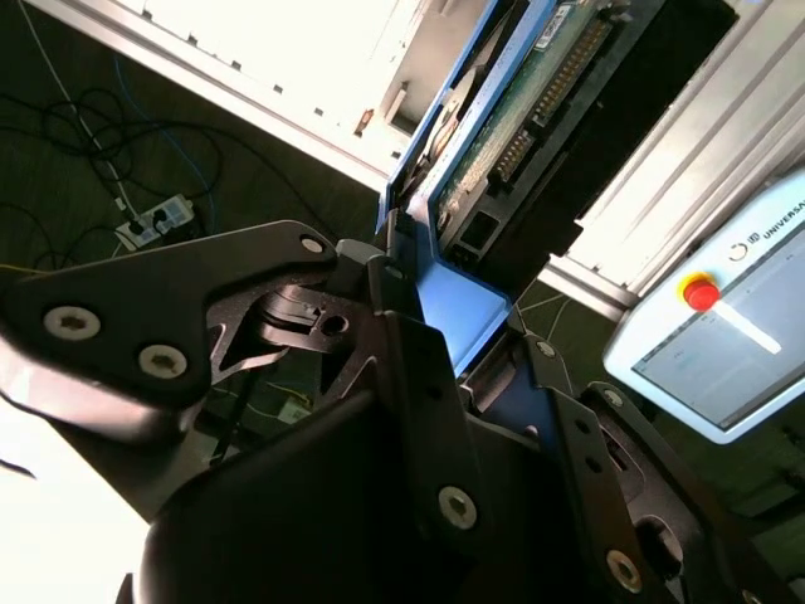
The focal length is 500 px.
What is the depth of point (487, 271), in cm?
12.9
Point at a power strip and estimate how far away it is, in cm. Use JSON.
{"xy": [174, 213], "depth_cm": 137.1}
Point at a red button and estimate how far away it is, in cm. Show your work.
Location: (699, 295)
Endpoints: (689, 306), (711, 283)
Size in pixels = sqrt((711 - 689)^2 + (306 - 283)^2) = 32 px
Actual size ≈ 2.8 cm
Depth = focal length * actual size / size in pixels = 500 * 2.8 / 32 = 43.8 cm
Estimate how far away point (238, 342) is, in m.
0.103
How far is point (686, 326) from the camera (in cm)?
51.2
